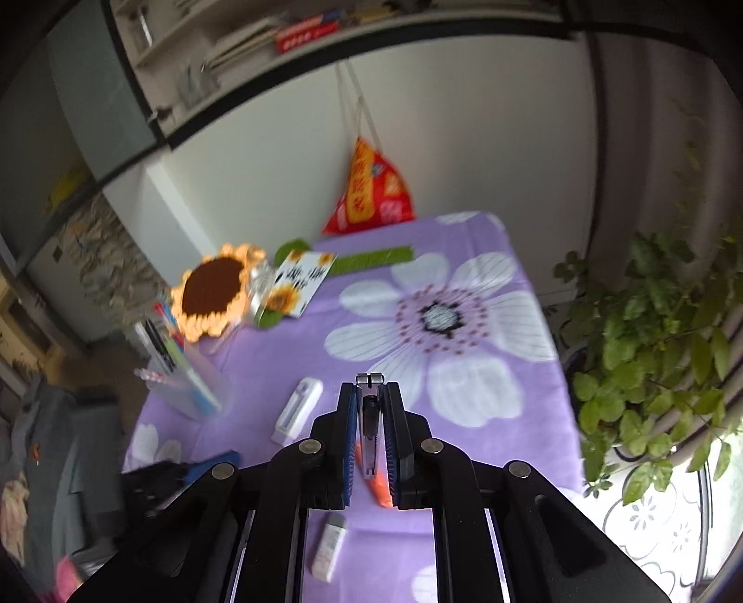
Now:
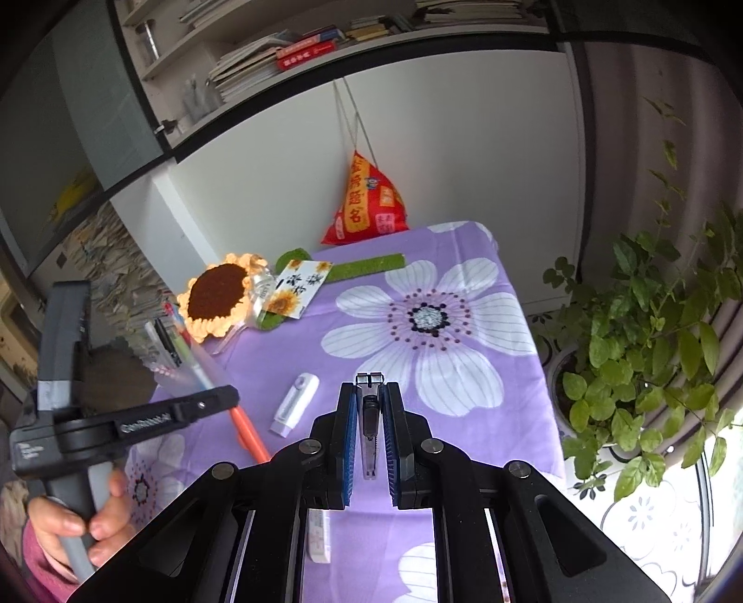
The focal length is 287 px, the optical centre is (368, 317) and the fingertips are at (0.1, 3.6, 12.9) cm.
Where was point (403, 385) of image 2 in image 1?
[415, 392]
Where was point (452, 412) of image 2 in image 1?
[469, 423]
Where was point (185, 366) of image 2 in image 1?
[178, 371]
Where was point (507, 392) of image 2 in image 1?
[528, 401]
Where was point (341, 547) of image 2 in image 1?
[353, 567]
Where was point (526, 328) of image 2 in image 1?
[546, 331]
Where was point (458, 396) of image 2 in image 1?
[475, 406]
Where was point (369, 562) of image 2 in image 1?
[381, 582]
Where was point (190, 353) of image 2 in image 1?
[182, 357]
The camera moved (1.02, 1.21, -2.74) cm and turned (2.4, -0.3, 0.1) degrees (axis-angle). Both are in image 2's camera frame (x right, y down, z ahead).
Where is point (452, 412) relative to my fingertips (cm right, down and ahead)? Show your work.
Same point in image 1: (469, 423)
Lens distortion: too large to triangulate
Depth by eye ≈ 24.2 cm
Right of the camera ≈ 7.6 cm
Down from the camera ≈ 8.7 cm
Offset = (right, down, depth) - fingertips = (7.6, 8.7, 24.2) - (0.1, 3.6, 12.9) = (7.5, 5.1, 11.3) cm
Between the fingers? no
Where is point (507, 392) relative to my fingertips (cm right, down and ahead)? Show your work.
Same point in image 1: (528, 401)
Lens distortion: too large to triangulate
Depth by eye ≈ 23.6 cm
Right of the camera ≈ 12.8 cm
Down from the camera ≈ 6.9 cm
Offset = (right, down, depth) - fingertips = (12.8, 6.9, 23.6) - (0.1, 3.6, 12.9) = (12.7, 3.3, 10.7) cm
Between the fingers? no
